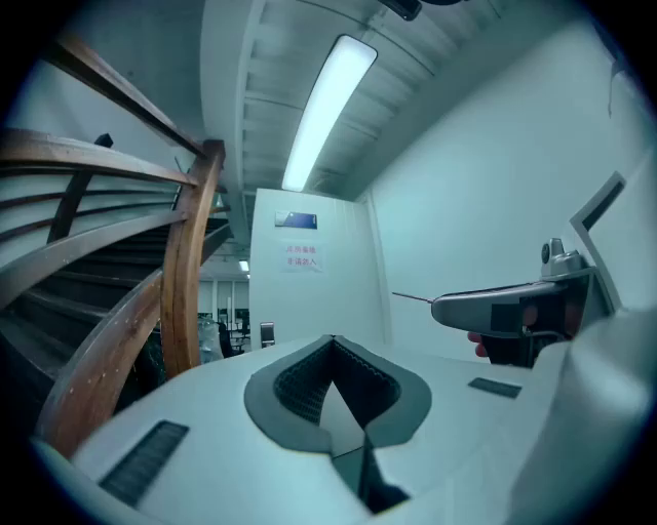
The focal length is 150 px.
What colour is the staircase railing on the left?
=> The staircase railing is brown.
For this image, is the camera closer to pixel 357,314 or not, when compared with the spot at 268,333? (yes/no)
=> no
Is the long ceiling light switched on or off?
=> Switched on
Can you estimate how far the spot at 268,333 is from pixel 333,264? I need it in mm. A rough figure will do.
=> about 567 mm
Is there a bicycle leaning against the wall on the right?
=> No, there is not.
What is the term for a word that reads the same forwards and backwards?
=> Such a word is called a palindrome.
